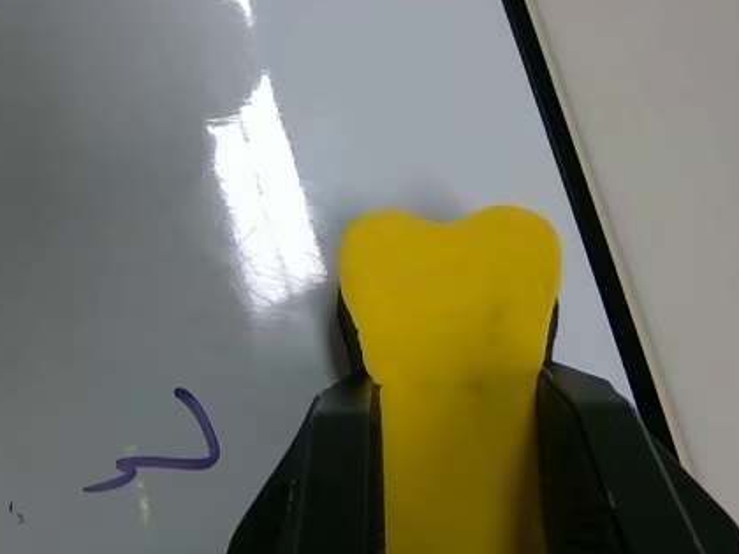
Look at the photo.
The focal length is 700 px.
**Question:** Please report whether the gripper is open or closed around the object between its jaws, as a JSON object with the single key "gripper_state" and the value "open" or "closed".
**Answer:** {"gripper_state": "closed"}

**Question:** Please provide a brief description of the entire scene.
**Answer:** A yellow object with a notched, rounded end is positioned between two black gripper jaws in front of a glossy, whiteboard-like surface. The surface bears a purple squiggle and a few small dark marks, and it shows a bright reflection of light. A black edge separates it from a plain pale area on the right.

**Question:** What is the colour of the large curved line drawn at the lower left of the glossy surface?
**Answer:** The curved line is purple.

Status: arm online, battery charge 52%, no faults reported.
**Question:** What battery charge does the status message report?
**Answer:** 52%

**Question:** What is the depth value of the eraser at (456, 438)? A rough figure will do. Use a full sentence.
**Answer:** The scene depth at the eraser at (456, 438) is 9 cm.

